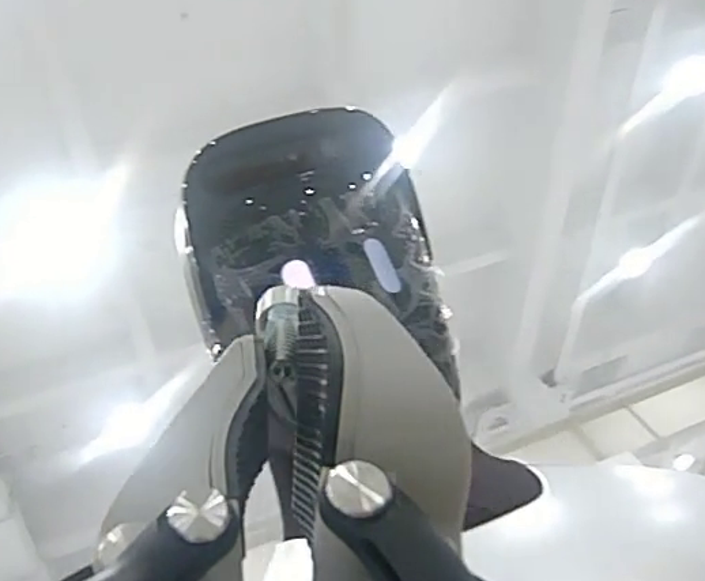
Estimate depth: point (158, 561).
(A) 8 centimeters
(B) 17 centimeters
(A) 8 centimeters

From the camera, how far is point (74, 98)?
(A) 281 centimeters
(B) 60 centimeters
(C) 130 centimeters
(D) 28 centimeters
(A) 281 centimeters

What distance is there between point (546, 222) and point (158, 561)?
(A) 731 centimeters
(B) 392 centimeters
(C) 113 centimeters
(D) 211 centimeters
(B) 392 centimeters

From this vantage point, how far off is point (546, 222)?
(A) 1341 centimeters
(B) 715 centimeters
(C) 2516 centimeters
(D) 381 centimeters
(D) 381 centimeters

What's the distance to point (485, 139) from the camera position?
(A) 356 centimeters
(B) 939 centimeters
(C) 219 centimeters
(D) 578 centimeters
(A) 356 centimeters

